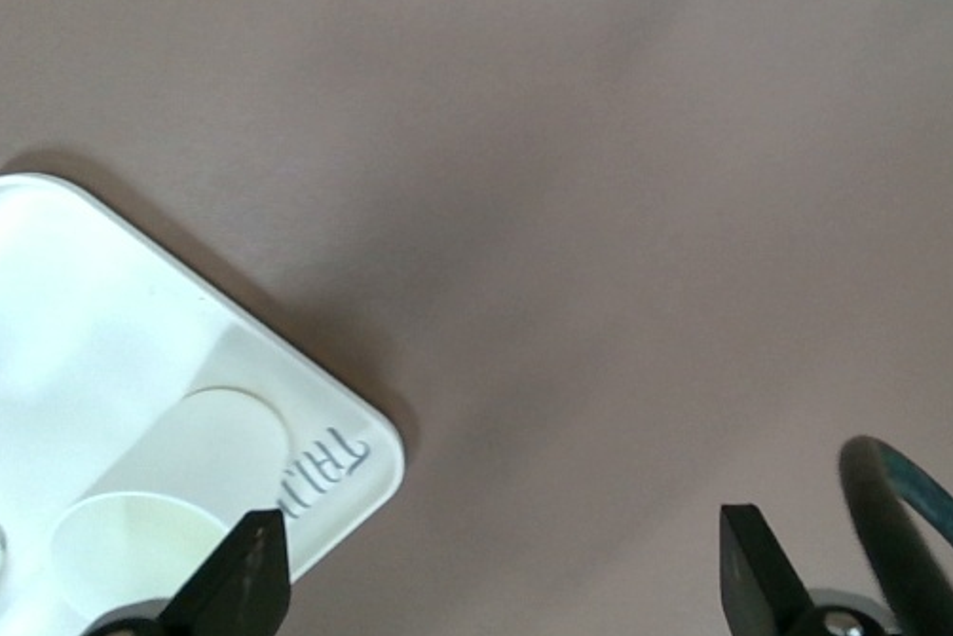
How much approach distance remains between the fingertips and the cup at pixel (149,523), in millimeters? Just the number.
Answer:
140
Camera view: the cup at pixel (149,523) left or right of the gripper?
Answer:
left
